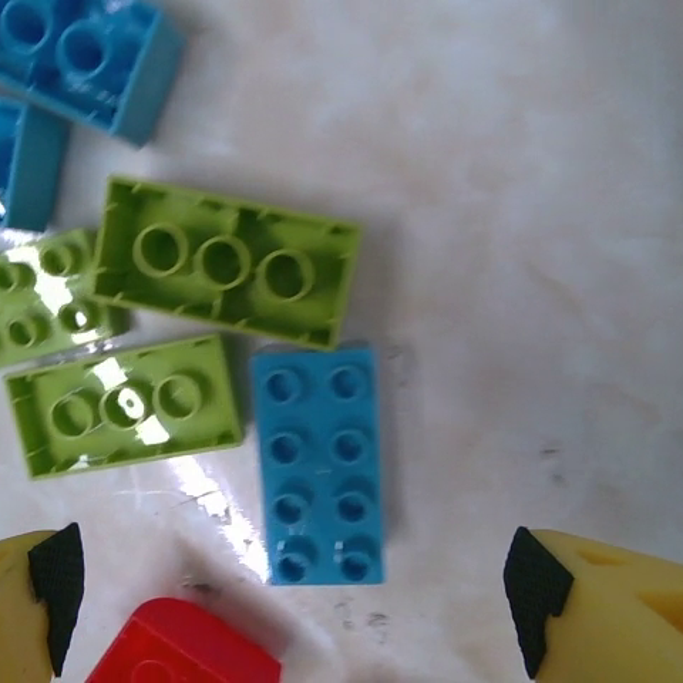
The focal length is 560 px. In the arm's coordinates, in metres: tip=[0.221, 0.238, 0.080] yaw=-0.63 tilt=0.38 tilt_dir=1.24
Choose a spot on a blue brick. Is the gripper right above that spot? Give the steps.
Blue brick: at (318, 461)
Going straight down, the gripper lands at: (314, 464)
Gap right in the picture ≈ 0.001 m
Gap up in the picture ≈ 0.001 m
Picture right, in the arm's axes = (cos(yaw), sin(yaw)) = (cos(-0.63), sin(-0.63)) = (0.808, -0.589)
Picture up, in the arm's axes = (-sin(yaw), cos(yaw)) = (0.589, 0.808)
Move = gap right × picture right + gap up × picture up = 0.001 × (0.808, -0.589) + 0.001 × (0.589, 0.808) = (0.001, 0.000) m
Target = tip + move = (0.221, 0.238) + (0.001, 0.000) = (0.222, 0.238) m
Distance to move = √(0.001² + 0.000²) = 0.001 m
Lined up (within 0.02 m)? 0.001 < 0.02, so yes
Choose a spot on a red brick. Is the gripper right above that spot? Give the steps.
Red brick: at (204, 648)
Going straight down, the gripper lands at: (314, 464)
Gap right in the picture ≈ -0.032 m
Gap up in the picture ≈ -0.055 m
Picture right, in the arm's axes = (cos(yaw), sin(yaw)) = (cos(-0.63), sin(-0.63)) = (0.808, -0.589)
Picture up, in the arm's axes = (-sin(yaw), cos(yaw)) = (0.589, 0.808)
Move = gap right × picture right + gap up × picture up = -0.032 × (0.808, -0.589) + (-0.055) × (0.589, 0.808) = (-0.058, -0.026) m
Target = tip + move = (0.221, 0.238) + (-0.058, -0.026) = (0.163, 0.212) m
Distance to move = √((-0.058)² + (-0.026)²) = 0.064 m
Lined up (within 0.02 m)? 0.064 ≥ 0.02, so no
